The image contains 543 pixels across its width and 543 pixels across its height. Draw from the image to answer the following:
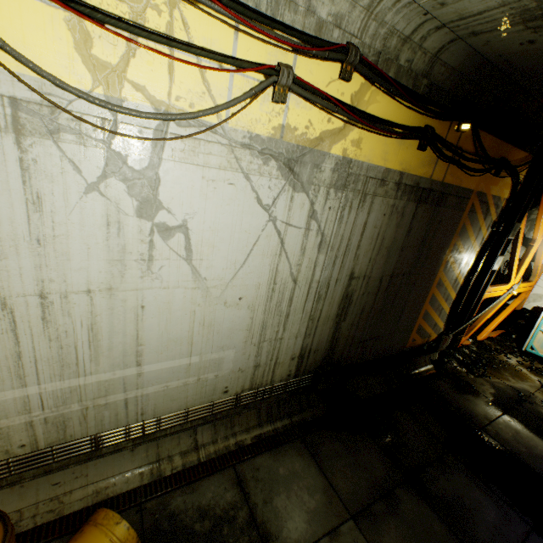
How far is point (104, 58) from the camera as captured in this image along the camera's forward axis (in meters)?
2.47

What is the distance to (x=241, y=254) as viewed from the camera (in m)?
3.97

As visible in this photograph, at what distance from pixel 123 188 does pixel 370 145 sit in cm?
362

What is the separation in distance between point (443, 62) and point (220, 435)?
7.42m

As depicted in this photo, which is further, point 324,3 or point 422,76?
point 422,76

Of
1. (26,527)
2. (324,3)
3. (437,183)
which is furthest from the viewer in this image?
(437,183)

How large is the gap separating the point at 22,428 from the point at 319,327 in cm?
471

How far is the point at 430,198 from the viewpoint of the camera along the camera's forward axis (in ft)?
18.3

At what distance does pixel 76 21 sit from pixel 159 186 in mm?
1445

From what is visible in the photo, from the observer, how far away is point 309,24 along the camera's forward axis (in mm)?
3170

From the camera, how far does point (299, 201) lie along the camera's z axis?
4.08 m

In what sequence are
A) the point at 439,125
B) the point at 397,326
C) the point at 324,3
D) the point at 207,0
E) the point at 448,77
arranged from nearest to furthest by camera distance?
the point at 207,0 < the point at 324,3 < the point at 448,77 < the point at 439,125 < the point at 397,326

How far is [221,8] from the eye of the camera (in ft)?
8.74

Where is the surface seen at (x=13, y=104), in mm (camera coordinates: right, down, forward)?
(-2202, -1421, 2314)

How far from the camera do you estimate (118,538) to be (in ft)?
10.4

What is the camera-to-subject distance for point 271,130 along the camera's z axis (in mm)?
3457

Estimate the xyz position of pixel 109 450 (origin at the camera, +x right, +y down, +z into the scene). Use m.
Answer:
(-2.54, 2.81, 4.25)

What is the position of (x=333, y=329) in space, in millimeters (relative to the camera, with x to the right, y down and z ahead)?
(1331, 1241, 5797)

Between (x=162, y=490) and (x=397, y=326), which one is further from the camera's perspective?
(x=397, y=326)

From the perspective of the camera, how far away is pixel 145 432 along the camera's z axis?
4422mm

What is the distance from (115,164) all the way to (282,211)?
215cm

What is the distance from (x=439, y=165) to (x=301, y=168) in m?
3.23
